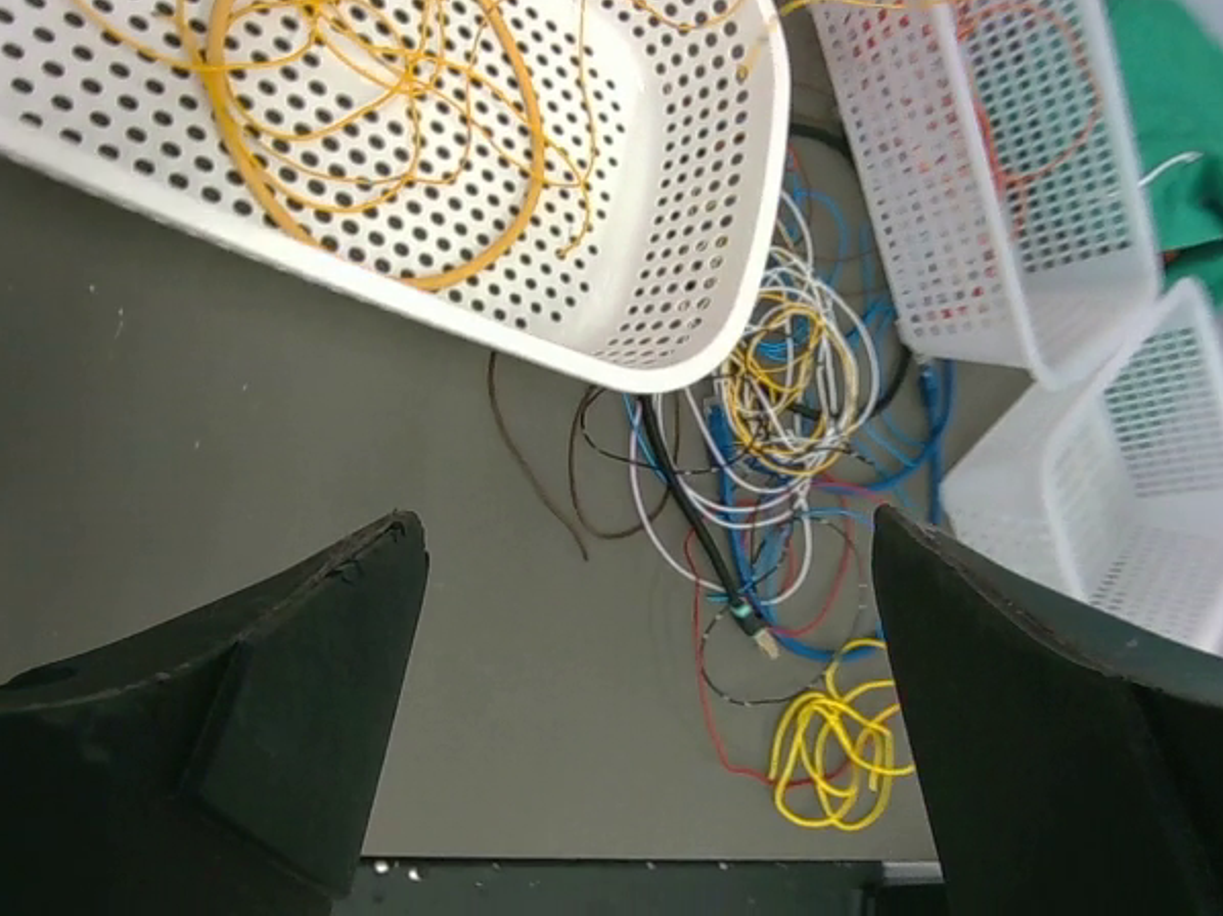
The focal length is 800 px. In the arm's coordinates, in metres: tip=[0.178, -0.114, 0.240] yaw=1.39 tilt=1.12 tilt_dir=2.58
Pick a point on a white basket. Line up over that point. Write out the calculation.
White basket: pixel (986, 252)
Going straight down, the gripper lands at: (316, 527)
Error right in the picture ≈ 0.351 m
Error up in the picture ≈ 0.163 m
Picture right, in the arm's axes = (cos(yaw), sin(yaw)) = (cos(1.39), sin(1.39)) = (0.180, 0.984)
Picture up, in the arm's axes = (-sin(yaw), cos(yaw)) = (-0.984, 0.180)
Move = error right × picture right + error up × picture up = 0.351 × (0.180, 0.984) + 0.163 × (-0.984, 0.180) = (-0.097, 0.375) m
Target = tip + move = (0.178, -0.114) + (-0.097, 0.375) = (0.081, 0.261) m
Length of the move = √((-0.097)² + 0.375²) = 0.387 m
Lined up before the move (within 0.02 m)? 0.387 ≥ 0.02, so no
